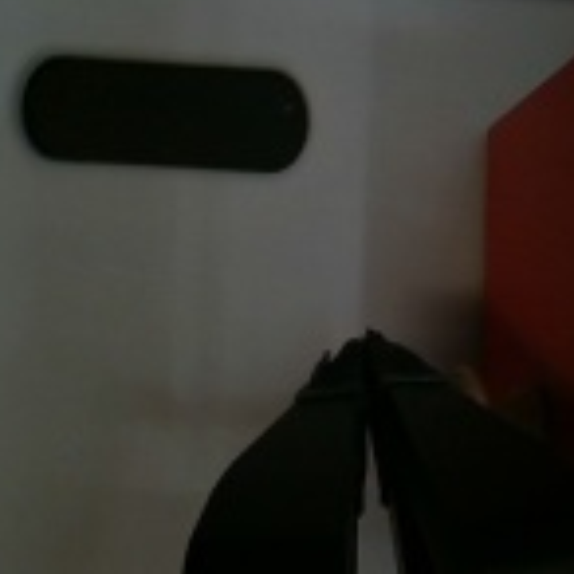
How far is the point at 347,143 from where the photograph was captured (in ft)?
0.563

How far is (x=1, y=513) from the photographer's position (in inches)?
6.84

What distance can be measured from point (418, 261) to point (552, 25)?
0.208 feet

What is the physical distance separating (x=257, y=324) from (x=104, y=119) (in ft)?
0.194

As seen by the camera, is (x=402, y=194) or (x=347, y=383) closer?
(x=347, y=383)

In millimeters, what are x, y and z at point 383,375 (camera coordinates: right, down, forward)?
(19, 13, 119)

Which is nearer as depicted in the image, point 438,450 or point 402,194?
point 438,450

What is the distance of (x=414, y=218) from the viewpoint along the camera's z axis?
171 millimetres

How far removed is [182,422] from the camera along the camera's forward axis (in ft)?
0.566

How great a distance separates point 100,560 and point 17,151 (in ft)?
0.287

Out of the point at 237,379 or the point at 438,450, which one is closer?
the point at 438,450

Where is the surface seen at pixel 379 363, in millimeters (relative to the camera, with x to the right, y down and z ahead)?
(19, 12, 123)

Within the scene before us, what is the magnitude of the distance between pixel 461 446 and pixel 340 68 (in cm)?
10.4

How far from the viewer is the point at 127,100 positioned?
17.2cm

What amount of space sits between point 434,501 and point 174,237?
11.0cm

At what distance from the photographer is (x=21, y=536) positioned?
6.84 inches

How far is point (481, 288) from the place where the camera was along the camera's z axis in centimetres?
17.1

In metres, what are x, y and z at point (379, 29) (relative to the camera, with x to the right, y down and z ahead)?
(0.026, -0.054, 0.171)

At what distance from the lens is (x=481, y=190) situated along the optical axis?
170mm

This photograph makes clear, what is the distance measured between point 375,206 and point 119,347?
0.077m

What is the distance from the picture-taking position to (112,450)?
6.81 inches
